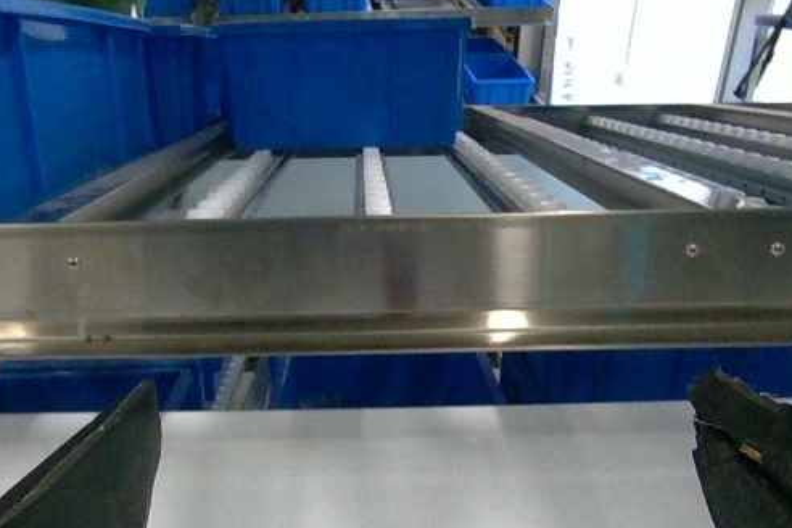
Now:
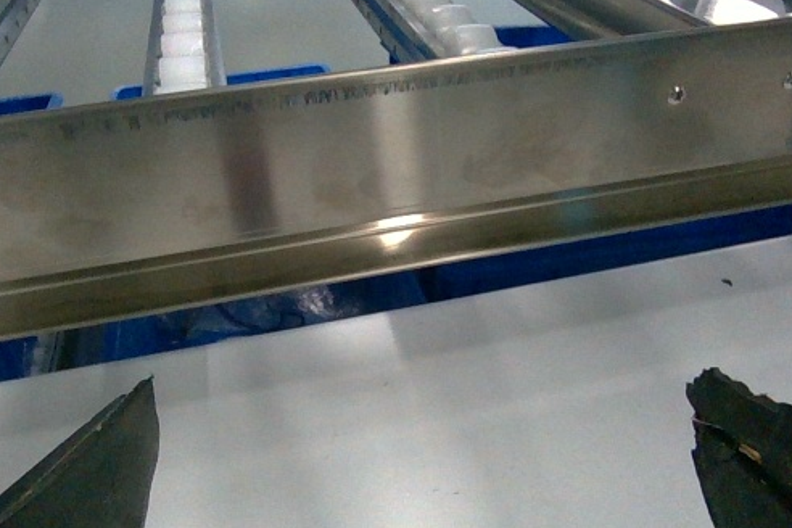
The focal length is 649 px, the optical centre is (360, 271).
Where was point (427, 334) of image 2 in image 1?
[523, 421]
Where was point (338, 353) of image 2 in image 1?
[456, 424]
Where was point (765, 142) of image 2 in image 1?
[767, 291]
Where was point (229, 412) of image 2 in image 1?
[375, 449]
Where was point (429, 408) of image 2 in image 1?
[520, 466]
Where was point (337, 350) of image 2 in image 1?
[455, 422]
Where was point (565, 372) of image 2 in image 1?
[629, 459]
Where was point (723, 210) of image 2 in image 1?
[746, 341]
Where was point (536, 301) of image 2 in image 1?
[611, 412]
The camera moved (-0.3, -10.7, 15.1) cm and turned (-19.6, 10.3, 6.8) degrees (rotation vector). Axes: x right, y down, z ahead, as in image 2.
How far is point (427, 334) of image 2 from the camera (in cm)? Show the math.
Same point in image 1: (523, 421)
Lens distortion: small
Without the rotation = (523, 421) rotated by (19.6, -10.3, -6.8) degrees = (404, 182)
Shift in y = 182 - 334 = -152 px
Pixels from centre = 182 - 271 = -89 px
Depth = (focal length * move down - pixels from centre * move ahead) / shift = (649 * (-10.7) - (-89) * 15.1) / (-152) = (-6944.3 - (-1343.9)) / (-152) = -5600.4 / (-152) = 36.8 cm
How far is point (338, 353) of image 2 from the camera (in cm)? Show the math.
Same point in image 1: (456, 424)
Lens distortion: small
Without the rotation = (456, 424) rotated by (19.6, -10.3, -6.8) degrees = (341, 193)
Shift in y = 193 - 353 = -160 px
Pixels from centre = 193 - 271 = -78 px
Depth = (focal length * move down - pixels from centre * move ahead) / shift = (649 * (-10.7) - (-78) * 15.1) / (-160) = (-6944.3 - (-1177.8)) / (-160) = -5766.5 / (-160) = 36.0 cm
